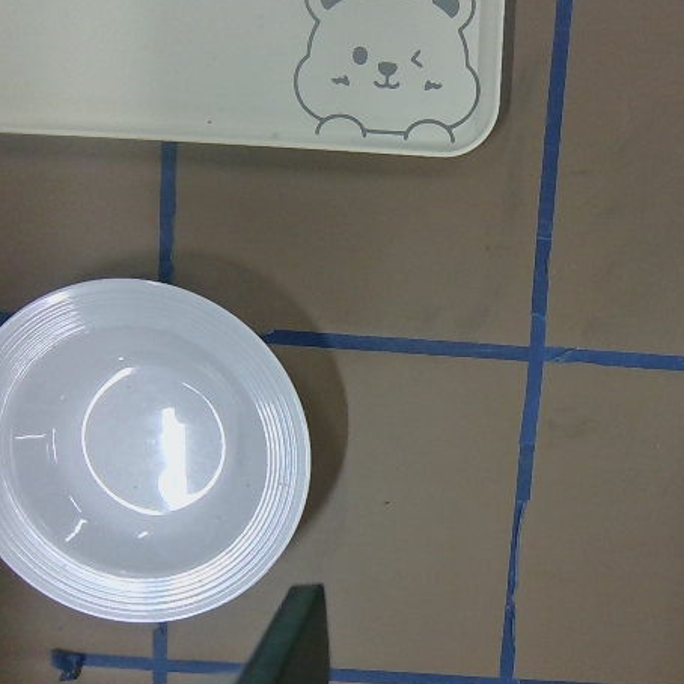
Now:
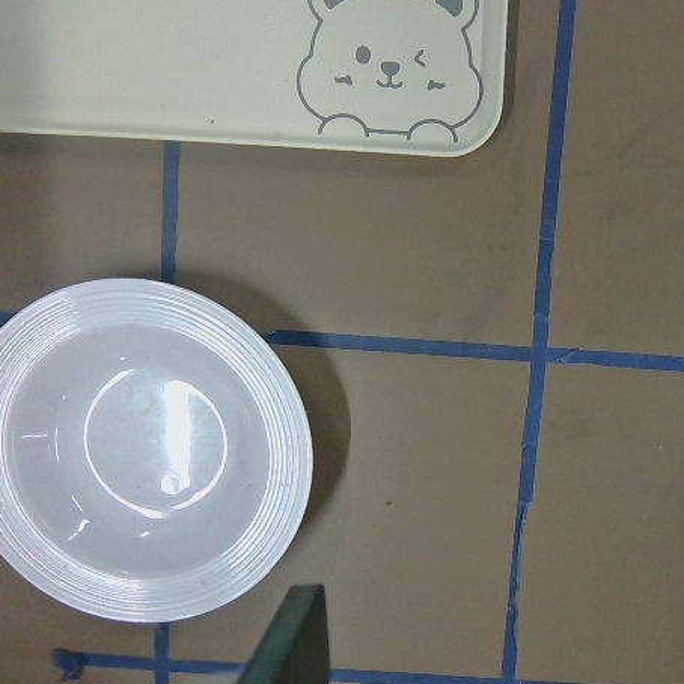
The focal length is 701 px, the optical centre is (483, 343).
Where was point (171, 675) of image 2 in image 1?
[169, 675]
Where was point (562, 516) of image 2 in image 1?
[560, 515]
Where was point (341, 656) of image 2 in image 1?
[341, 655]
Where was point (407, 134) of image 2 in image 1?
[404, 135]
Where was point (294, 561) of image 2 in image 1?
[293, 560]
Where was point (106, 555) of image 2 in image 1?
[104, 555]
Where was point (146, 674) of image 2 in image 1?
[145, 674]
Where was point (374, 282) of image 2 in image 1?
[372, 282]
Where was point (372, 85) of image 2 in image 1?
[370, 85]
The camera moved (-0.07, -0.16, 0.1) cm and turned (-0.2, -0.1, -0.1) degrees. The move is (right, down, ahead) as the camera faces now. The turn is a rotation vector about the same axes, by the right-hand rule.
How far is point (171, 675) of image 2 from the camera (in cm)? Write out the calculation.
In image 1: (169, 675)
Lens distortion: small
Corrected for the turn = (169, 675) rotated by (0.2, 0.1, 0.1) degrees = (170, 671)
Parallax in y = 671 - 675 = -4 px, too small to triangulate
Depth ≈ 49.5 cm
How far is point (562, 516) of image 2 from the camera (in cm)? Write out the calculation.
In image 1: (560, 515)
Lens distortion: small
Corrected for the turn = (560, 515) rotated by (0.2, 0.1, 0.1) degrees = (561, 513)
Parallax in y = 513 - 516 = -3 px, too small to triangulate
Depth ≈ 48.3 cm
